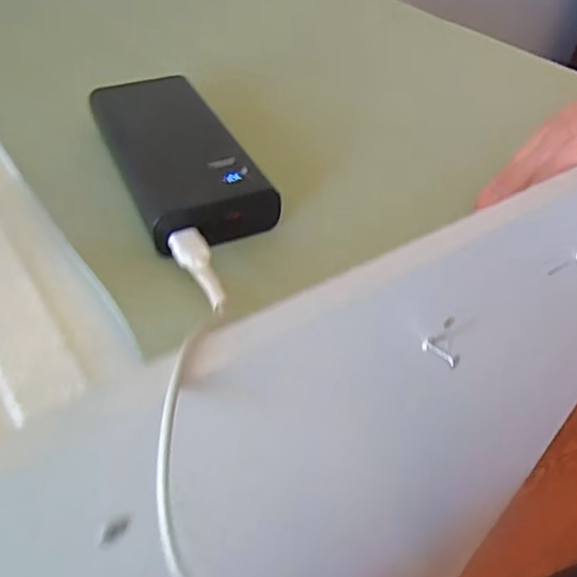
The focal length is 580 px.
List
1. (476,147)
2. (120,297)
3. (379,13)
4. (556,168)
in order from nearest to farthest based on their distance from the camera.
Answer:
(120,297) < (556,168) < (379,13) < (476,147)

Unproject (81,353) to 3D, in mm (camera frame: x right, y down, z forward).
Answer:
(-86, 27, 242)

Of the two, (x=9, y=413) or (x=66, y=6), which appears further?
(x=66, y=6)

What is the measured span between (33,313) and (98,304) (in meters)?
0.031

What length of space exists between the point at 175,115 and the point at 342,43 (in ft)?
0.942

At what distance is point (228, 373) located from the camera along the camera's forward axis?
182mm

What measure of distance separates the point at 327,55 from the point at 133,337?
435 millimetres

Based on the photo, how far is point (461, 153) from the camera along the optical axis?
0.643m

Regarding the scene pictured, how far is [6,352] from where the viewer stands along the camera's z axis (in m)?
0.244

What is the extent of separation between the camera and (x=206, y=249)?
10.50 inches

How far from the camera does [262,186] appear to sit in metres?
0.288

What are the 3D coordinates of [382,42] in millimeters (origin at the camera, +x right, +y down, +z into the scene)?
(91, -237, 560)

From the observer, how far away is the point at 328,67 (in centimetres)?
58.7

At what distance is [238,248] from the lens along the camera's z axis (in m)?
0.295

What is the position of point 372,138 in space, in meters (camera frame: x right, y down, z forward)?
(0.091, -0.163, 0.633)

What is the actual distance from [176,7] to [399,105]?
0.263 metres

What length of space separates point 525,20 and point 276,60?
1.475 m

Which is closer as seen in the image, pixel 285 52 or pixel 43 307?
pixel 43 307

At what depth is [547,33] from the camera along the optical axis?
1.784 meters

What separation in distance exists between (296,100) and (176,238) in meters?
0.387

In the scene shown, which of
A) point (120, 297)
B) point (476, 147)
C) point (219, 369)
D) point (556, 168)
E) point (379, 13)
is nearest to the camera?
point (219, 369)

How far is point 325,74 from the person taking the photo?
59.5 centimetres

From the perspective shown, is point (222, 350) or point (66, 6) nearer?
point (222, 350)
